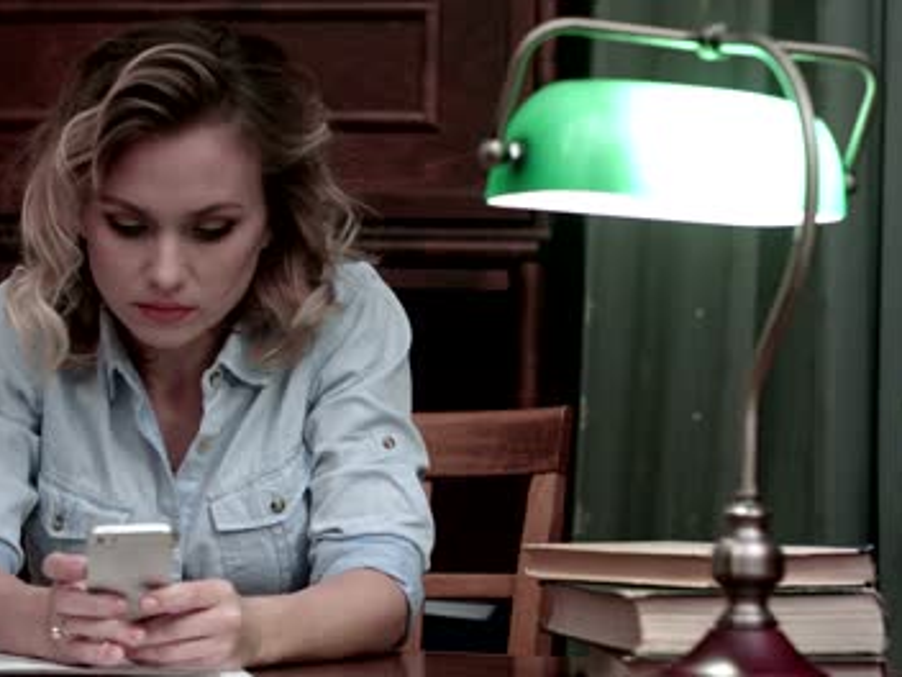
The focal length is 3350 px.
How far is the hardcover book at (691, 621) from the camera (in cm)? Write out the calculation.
Endpoints: (545, 619), (884, 625)
True size ≈ 25.0 cm
Apparent size = √((884 - 545)² + (625 - 619)²) = 339 px
Depth = focal length × true size / apparent size = 3350 × 25.0 / 339 = 247.1 cm
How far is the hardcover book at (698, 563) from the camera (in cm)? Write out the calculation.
Endpoints: (520, 563), (875, 565)
True size ≈ 26.2 cm
Apparent size = √((875 - 520)² + (565 - 563)²) = 355 px
Depth = focal length × true size / apparent size = 3350 × 26.2 / 355 = 247.2 cm
